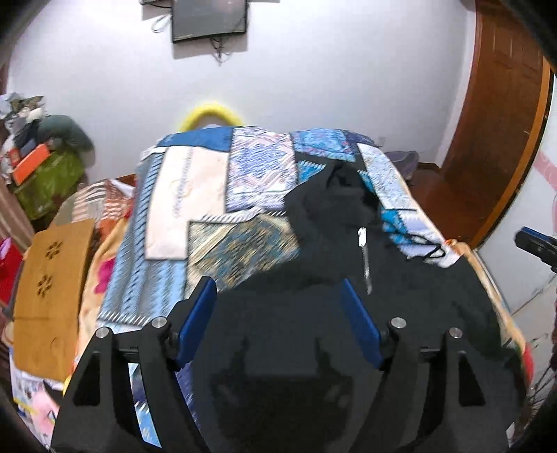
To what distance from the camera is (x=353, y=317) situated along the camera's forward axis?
9.2cm

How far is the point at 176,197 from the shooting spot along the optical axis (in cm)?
40.3

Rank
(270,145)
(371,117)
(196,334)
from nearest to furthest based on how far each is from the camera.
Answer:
(196,334), (270,145), (371,117)

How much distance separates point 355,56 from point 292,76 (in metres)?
0.447

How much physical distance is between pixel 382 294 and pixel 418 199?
144.7 cm

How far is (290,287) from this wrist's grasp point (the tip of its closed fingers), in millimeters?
152

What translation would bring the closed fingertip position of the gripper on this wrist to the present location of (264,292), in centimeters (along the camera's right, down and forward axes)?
(-1.9, 5.4, 14.4)

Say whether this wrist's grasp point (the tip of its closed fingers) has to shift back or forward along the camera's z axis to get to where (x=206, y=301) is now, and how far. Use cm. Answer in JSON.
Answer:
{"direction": "back", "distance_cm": 3.4}

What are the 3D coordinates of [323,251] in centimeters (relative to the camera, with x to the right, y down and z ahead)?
(6.4, 3.7, 30.1)

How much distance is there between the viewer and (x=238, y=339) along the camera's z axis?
24.1cm

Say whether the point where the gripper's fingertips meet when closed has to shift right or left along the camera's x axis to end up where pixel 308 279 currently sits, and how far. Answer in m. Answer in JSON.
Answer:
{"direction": "right", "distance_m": 0.039}

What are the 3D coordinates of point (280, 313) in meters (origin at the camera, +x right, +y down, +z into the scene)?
(0.002, 0.112, 0.256)

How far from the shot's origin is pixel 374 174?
572 millimetres

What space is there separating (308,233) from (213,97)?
1119 millimetres

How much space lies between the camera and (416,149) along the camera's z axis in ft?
5.219

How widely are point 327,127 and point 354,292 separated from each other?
144.4 centimetres

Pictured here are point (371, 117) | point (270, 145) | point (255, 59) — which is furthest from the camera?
point (371, 117)

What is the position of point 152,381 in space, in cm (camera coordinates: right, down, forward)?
(-3.9, 4.8, 4.4)

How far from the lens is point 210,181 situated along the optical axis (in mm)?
459

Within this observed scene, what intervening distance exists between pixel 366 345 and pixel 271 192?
1.388 feet

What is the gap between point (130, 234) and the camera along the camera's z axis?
0.362 m

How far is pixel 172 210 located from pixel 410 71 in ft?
5.710

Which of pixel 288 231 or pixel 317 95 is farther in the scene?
pixel 317 95

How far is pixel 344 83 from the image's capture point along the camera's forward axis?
1.102 meters

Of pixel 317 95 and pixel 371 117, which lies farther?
pixel 371 117

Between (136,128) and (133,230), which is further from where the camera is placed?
(136,128)

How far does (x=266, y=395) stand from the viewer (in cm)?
18.5
